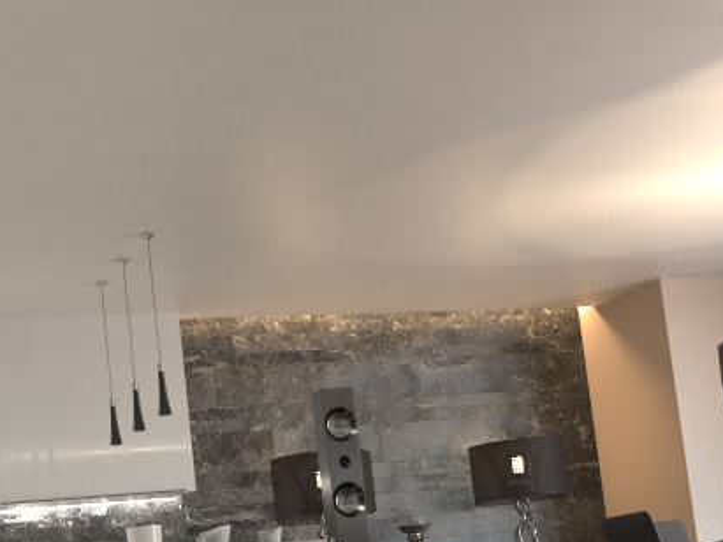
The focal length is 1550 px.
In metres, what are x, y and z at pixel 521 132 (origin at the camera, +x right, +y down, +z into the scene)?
(0.64, -0.55, 6.29)

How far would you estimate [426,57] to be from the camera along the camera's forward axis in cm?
533

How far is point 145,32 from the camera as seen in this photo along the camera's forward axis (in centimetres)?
484

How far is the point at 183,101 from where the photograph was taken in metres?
5.48

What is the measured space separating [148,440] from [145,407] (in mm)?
191

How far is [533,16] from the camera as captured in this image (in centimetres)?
509

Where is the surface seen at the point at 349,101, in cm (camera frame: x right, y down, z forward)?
(-4, -61, 568)

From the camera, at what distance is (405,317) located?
986cm

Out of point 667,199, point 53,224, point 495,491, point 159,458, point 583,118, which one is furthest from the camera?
point 495,491

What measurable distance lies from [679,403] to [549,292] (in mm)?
1042

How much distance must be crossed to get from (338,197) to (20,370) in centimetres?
251

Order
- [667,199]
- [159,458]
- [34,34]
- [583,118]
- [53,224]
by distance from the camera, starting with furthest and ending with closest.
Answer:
[159,458] > [667,199] > [53,224] > [583,118] > [34,34]

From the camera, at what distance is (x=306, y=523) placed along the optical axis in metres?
9.26

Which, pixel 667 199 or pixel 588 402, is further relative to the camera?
pixel 588 402

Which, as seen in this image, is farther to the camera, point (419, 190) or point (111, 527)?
point (111, 527)

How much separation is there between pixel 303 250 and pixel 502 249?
3.74 ft

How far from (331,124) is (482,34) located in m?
0.91

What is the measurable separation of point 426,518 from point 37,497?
2517 millimetres

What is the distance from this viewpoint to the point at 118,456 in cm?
856

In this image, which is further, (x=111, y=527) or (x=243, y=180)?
(x=111, y=527)

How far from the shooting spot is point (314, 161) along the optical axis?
6.34m

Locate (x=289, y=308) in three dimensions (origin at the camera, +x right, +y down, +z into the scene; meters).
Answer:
(-0.43, 0.23, 9.16)

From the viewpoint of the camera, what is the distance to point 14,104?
17.4 feet
